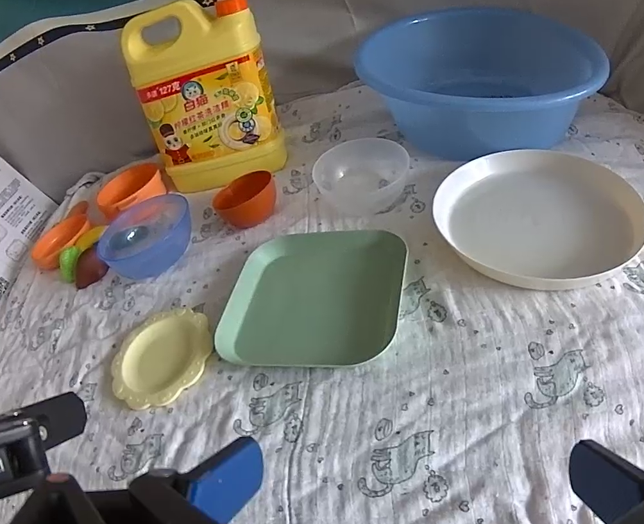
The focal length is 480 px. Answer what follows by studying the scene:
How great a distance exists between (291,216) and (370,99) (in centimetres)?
21.7

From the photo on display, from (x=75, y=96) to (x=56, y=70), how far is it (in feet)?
0.19

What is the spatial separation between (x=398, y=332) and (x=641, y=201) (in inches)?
9.63

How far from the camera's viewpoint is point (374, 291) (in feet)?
1.21

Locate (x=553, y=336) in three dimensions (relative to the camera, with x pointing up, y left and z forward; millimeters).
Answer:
(-48, -155, 292)

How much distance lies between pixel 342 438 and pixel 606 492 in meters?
0.21

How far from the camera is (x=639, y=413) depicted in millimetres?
231

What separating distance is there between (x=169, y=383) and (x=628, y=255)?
378mm

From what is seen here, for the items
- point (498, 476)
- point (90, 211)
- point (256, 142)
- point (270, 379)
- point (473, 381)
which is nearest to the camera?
point (498, 476)

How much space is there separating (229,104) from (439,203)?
0.830 ft

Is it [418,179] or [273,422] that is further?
[418,179]

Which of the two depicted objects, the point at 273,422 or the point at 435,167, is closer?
the point at 273,422

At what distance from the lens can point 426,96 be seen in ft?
1.32

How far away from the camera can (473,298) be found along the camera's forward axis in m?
0.34

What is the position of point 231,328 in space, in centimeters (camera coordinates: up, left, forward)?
(-5.1, 7.3, 37.6)

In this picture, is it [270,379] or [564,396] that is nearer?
[564,396]

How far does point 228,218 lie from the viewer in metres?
0.46

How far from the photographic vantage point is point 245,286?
1.325 feet

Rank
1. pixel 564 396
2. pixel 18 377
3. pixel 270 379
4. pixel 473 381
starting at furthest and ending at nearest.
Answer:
pixel 18 377 > pixel 270 379 > pixel 473 381 > pixel 564 396

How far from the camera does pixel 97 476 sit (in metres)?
0.31

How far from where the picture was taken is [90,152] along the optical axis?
720mm

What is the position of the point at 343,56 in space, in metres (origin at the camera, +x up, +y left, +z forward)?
(0.278, -0.019, 0.604)

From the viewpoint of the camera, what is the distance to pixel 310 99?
61.5cm
